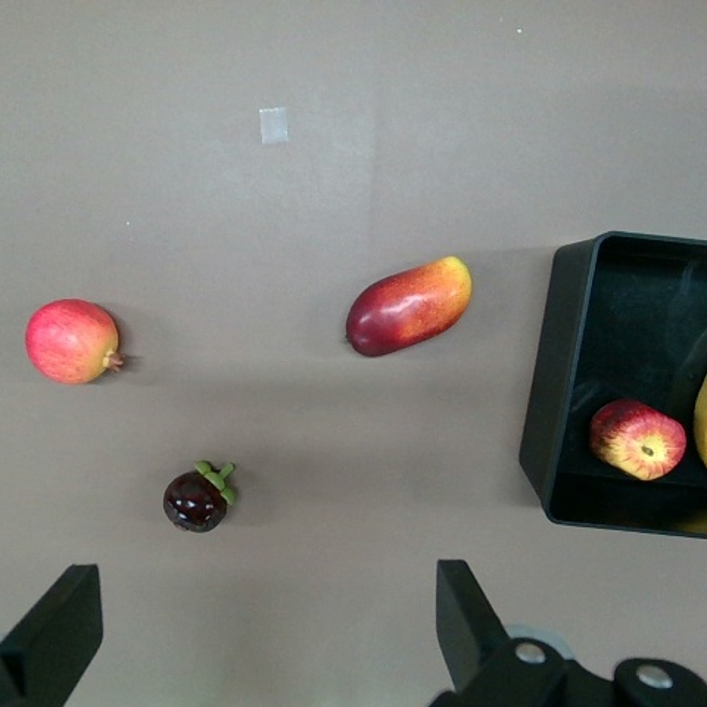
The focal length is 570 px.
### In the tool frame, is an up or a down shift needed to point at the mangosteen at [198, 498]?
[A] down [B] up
[A]

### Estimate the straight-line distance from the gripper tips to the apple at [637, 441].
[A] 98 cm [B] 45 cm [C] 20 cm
[B]

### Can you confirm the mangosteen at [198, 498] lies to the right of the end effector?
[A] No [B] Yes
[A]

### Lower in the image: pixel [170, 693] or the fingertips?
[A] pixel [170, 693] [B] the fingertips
[A]

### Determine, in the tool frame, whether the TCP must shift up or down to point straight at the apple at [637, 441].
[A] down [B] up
[A]

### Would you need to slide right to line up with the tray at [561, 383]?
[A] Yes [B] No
[A]

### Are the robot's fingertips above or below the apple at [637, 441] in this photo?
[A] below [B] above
[A]

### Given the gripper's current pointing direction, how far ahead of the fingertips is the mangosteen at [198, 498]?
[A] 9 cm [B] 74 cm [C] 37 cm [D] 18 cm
[C]

